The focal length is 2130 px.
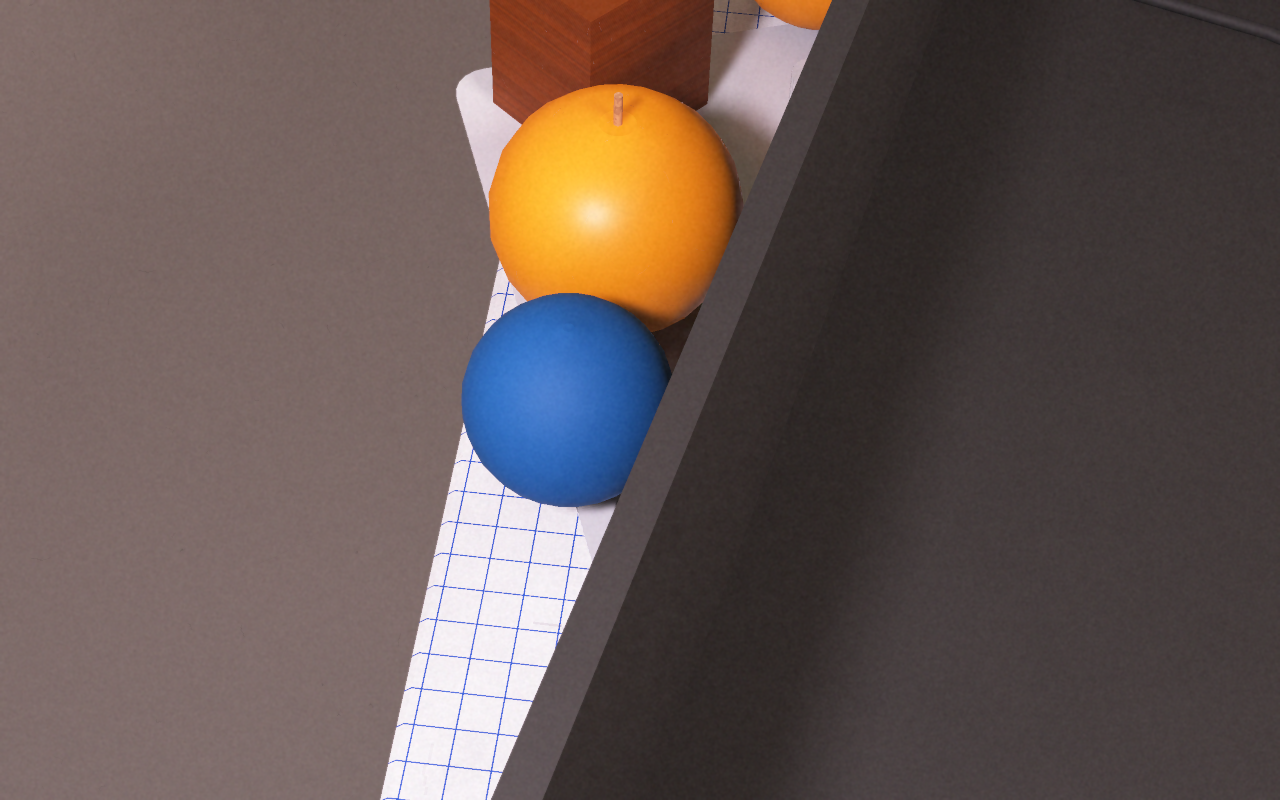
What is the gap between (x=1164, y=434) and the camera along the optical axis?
60.4cm

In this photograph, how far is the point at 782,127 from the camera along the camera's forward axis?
51.0 cm

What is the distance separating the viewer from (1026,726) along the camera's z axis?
21.26 inches

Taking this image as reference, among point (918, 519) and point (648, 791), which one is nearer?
point (648, 791)

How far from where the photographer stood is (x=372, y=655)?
151.8 cm

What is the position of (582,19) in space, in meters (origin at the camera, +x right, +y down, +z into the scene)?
(-0.017, -0.111, 0.624)

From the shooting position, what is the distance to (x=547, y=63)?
2.139ft

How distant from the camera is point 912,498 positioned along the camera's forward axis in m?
0.587

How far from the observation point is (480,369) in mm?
555

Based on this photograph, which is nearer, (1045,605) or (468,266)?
(1045,605)

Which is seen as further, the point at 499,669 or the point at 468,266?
the point at 468,266

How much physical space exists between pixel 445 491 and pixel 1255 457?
1.067m

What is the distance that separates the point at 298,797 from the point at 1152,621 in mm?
977

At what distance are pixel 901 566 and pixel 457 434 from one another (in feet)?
3.614

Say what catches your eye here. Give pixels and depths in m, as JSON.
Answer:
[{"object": "ball", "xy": [563, 397], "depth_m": 0.543}]

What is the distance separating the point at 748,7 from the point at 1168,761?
31.0cm

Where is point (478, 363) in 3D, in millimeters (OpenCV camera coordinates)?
(-42, -10, 557)

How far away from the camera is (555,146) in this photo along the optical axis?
1.917ft
